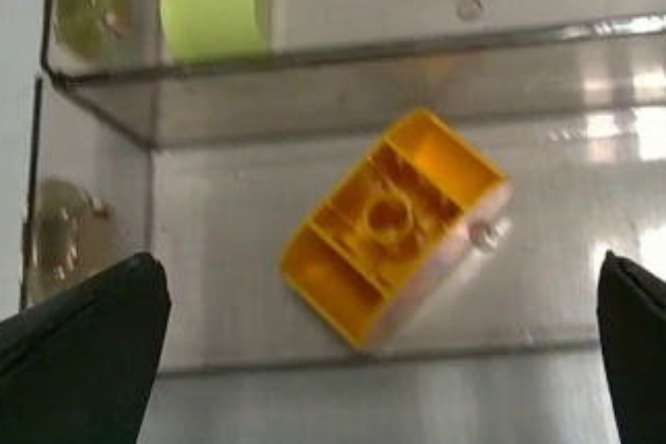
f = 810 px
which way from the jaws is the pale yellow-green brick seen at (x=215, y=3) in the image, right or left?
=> left
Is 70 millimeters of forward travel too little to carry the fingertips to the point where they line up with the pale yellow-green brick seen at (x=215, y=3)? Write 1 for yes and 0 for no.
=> 1
